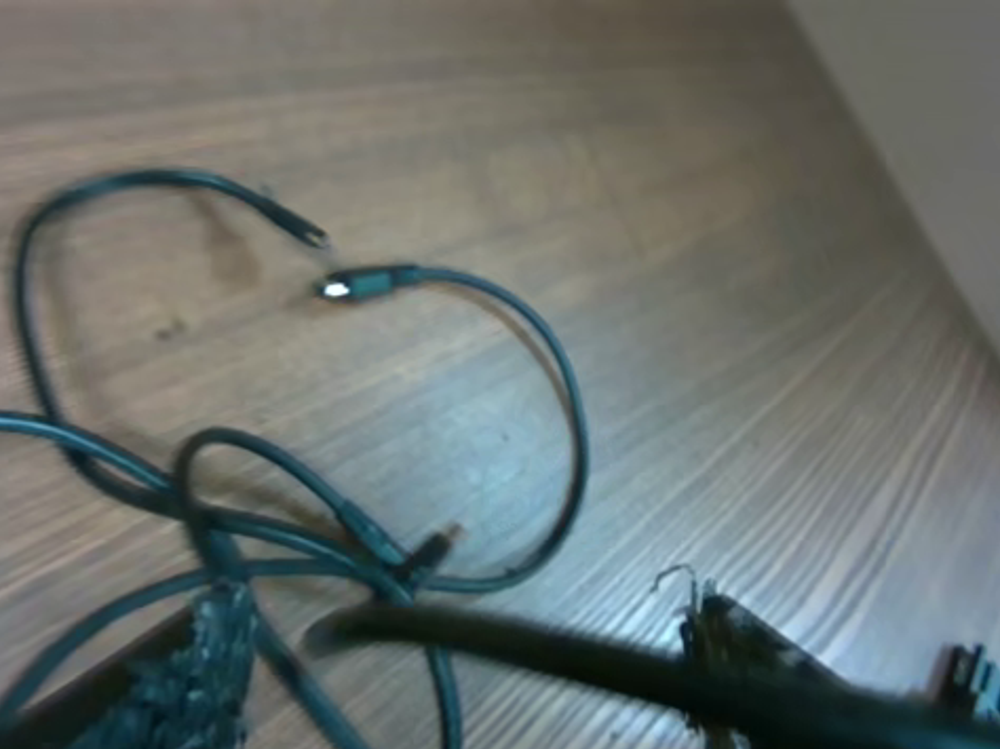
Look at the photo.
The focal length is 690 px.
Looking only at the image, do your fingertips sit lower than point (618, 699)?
No.
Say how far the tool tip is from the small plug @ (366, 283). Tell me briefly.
The small plug @ (366, 283) sits 227 millimetres from the gripper's fingertips.
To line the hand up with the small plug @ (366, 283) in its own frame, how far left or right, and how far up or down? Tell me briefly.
It's 51 millimetres to the left and 22 millimetres down.
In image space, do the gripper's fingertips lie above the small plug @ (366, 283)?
No.
